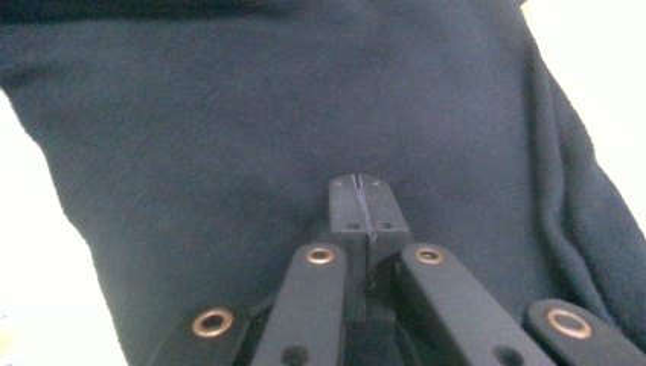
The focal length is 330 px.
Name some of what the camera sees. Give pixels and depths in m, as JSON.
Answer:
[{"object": "navy cloth", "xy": [229, 115], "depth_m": 0.134}]

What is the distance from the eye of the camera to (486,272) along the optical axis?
13.7cm

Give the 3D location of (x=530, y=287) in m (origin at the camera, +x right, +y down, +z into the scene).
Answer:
(0.087, 0.044, 0.137)

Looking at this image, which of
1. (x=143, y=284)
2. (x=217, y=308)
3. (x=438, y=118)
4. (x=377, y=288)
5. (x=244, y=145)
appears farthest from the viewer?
(x=438, y=118)

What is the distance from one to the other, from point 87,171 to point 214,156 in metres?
0.042

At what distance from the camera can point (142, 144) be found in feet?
0.396

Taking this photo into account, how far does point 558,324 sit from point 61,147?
148 mm

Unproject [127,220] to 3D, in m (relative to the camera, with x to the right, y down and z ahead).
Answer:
(-0.064, 0.012, 0.108)

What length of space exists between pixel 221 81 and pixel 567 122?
16.8cm

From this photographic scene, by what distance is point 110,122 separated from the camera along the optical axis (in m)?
0.121

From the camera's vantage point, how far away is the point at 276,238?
0.118m

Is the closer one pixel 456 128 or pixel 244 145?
pixel 244 145

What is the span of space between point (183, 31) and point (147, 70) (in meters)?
0.024

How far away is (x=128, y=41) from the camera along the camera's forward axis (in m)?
0.133

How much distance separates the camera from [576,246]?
0.458 feet

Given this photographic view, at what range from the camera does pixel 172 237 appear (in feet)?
0.356

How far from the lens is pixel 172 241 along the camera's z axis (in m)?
0.108

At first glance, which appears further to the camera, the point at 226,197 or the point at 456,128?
the point at 456,128
